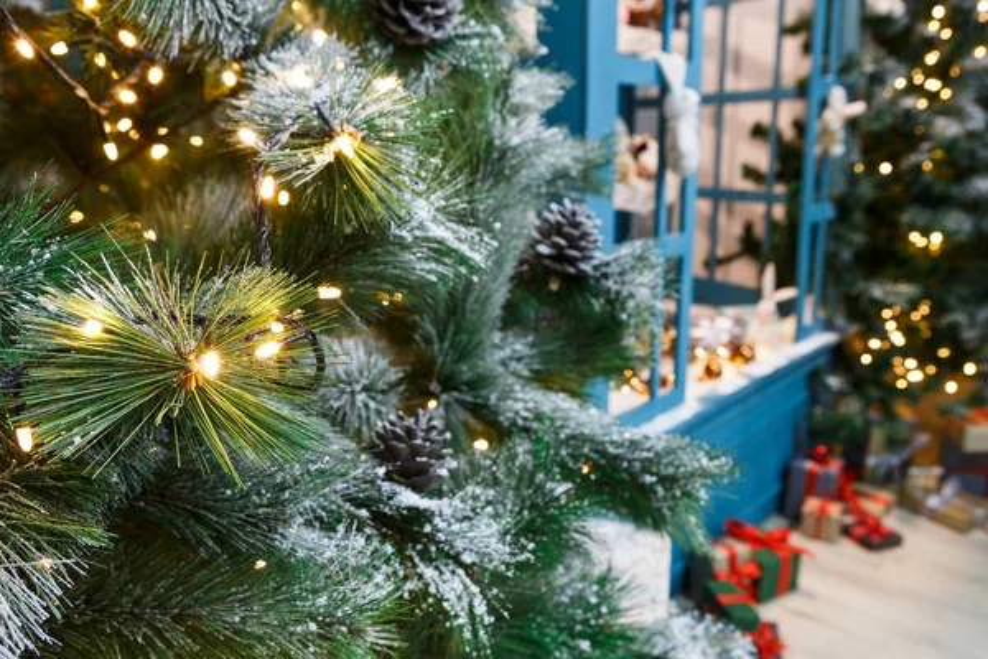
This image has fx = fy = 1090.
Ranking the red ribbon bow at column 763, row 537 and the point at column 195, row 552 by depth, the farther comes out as the red ribbon bow at column 763, row 537.
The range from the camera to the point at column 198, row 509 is 99.9 centimetres.
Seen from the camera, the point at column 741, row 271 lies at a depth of 285.9 centimetres.
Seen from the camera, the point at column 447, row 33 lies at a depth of 113.1 centimetres.
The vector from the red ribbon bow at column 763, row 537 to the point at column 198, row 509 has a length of 145.7 centimetres.
